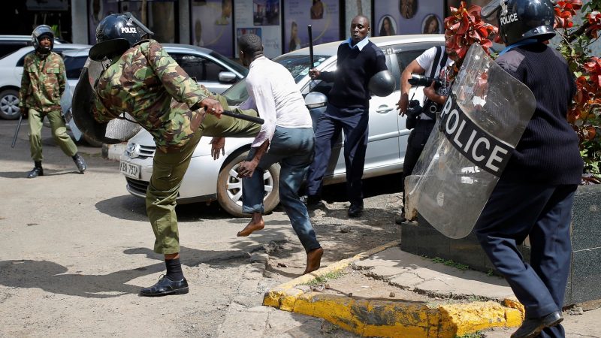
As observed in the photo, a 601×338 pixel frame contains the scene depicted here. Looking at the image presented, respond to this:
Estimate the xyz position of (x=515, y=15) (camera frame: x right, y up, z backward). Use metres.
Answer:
(1.06, 0.75, -3.95)

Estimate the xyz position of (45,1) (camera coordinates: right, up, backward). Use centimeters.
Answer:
(-752, 493, -2372)

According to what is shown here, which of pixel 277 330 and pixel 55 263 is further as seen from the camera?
pixel 55 263

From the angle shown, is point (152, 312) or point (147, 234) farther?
point (147, 234)

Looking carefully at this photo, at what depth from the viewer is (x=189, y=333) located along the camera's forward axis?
4.97 metres

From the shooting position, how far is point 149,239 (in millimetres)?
7402

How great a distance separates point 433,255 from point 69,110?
668 cm

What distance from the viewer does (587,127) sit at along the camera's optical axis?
520 centimetres

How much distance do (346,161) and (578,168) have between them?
4.25 metres

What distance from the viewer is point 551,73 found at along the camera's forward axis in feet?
12.7

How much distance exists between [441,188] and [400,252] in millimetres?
2040

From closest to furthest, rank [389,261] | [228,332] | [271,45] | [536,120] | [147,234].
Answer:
1. [536,120]
2. [228,332]
3. [389,261]
4. [147,234]
5. [271,45]

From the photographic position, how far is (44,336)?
495 cm

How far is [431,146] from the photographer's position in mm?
4180

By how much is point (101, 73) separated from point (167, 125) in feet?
1.90

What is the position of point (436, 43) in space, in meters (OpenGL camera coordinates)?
(1.52, 1.40, -9.00)

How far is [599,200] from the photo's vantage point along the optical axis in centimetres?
483

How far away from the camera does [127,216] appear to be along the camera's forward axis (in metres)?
8.34

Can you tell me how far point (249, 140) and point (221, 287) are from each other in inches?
96.0

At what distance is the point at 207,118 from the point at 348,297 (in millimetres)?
1581

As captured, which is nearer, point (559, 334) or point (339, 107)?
point (559, 334)

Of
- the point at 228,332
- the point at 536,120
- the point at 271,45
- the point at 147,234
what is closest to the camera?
the point at 536,120

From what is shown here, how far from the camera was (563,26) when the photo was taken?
514 centimetres
